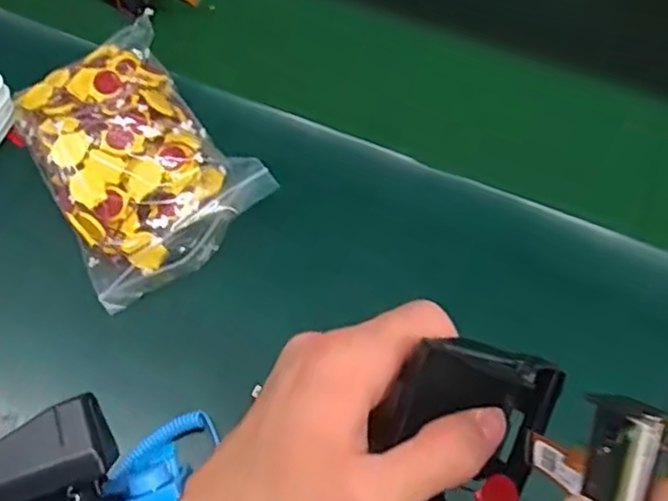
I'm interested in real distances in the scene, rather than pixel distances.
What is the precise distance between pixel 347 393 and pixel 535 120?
0.68m

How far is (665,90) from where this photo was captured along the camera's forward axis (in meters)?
0.79

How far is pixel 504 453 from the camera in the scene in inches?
10.26

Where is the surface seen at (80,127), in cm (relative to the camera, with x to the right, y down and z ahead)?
(-14.4, -7.0, 35.4)

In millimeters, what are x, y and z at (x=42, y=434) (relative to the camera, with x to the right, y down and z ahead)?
(-105, 67, 222)

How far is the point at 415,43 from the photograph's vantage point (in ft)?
2.70

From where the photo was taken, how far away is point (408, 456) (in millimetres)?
219

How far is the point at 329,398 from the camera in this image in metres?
0.22

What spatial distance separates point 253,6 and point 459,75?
0.26 metres

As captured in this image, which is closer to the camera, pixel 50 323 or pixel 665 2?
pixel 50 323

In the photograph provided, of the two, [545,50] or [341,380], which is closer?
[341,380]

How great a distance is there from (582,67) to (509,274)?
1.670ft

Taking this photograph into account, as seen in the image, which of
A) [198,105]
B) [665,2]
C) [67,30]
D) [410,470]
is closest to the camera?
[410,470]

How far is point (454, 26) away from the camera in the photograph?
2.720ft

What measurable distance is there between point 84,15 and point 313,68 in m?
0.31

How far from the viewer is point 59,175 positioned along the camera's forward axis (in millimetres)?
352

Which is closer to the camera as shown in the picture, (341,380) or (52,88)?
(341,380)

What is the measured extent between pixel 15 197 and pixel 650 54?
27.29 inches

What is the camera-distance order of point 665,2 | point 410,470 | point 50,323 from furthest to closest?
point 665,2 → point 50,323 → point 410,470

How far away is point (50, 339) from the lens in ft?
1.12

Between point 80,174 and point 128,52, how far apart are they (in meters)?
0.10

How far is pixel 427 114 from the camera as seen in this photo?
836mm

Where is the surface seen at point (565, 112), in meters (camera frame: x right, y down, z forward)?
(0.252, -0.158, 0.823)
